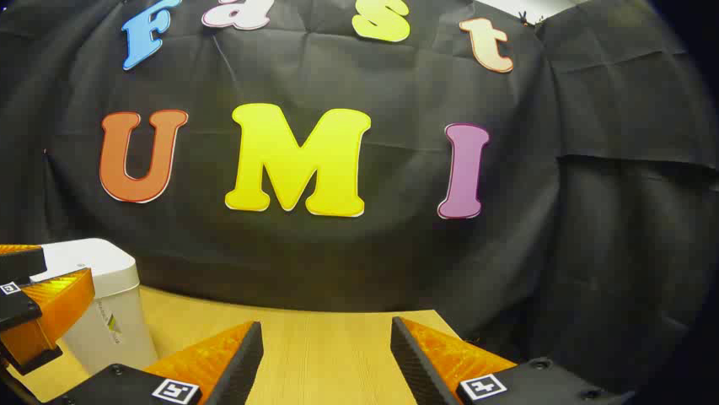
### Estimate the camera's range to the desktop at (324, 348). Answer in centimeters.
Approximately 55.1cm.

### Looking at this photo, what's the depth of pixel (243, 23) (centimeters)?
Approximately 59.9cm.

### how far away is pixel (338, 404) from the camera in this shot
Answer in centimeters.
Approximately 36.6cm.

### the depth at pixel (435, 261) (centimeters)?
Approximately 76.1cm.

